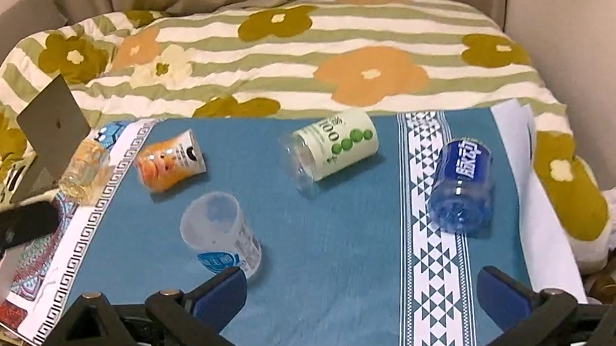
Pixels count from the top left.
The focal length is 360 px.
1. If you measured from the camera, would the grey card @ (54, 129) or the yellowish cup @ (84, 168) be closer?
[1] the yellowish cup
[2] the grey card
1
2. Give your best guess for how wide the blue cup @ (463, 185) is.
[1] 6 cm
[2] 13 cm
1
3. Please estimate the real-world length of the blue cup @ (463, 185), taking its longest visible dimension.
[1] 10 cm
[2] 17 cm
1
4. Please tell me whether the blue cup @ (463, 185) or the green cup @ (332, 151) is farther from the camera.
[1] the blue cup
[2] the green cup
2
